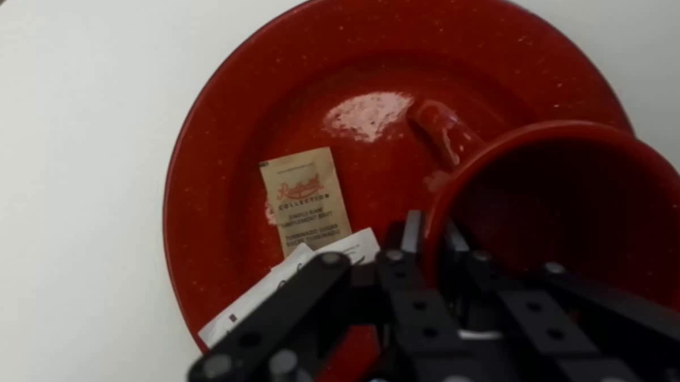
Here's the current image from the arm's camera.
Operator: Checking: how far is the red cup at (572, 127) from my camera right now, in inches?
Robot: 5.5 inches
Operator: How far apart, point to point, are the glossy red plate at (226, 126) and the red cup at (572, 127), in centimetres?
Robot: 17.3 centimetres
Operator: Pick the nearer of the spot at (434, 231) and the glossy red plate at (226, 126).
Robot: the spot at (434, 231)
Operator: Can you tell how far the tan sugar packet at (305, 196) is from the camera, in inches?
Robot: 9.7 inches
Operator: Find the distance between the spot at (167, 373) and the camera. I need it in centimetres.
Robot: 26.7 centimetres
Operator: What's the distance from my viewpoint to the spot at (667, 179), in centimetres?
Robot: 14.1 centimetres
